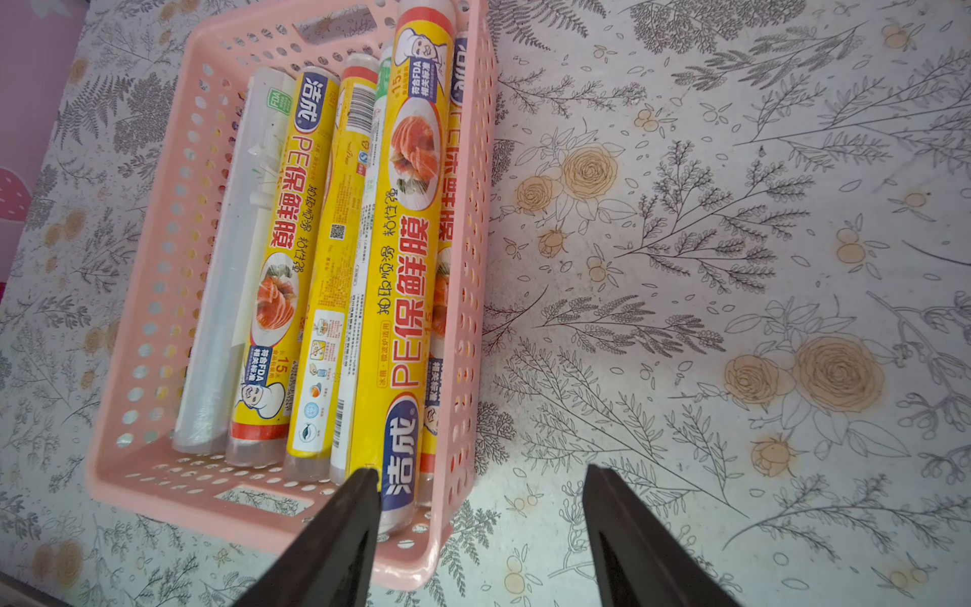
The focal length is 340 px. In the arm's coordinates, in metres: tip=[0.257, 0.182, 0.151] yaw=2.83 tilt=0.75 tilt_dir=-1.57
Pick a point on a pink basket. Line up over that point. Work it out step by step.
Pink basket: at (143, 477)
Spot straight below the gripper: (539, 435)
Error right in the image ≈ -0.262 m
Error up in the image ≈ -0.030 m
Image right, in the arm's axes = (cos(yaw), sin(yaw)) = (cos(2.83), sin(2.83)) = (-0.952, 0.307)
Image up, in the arm's axes = (-sin(yaw), cos(yaw)) = (-0.307, -0.952)
Move = error right × image right + error up × image up = -0.262 × (-0.952, 0.307) + (-0.030) × (-0.307, -0.952) = (0.259, -0.052) m
Target = tip + move = (0.257, 0.182) + (0.259, -0.052) = (0.516, 0.130) m
Distance to move = √(0.259² + (-0.052)²) = 0.264 m
Lined up before moving (within 0.02 m)? 0.264 ≥ 0.02, so no
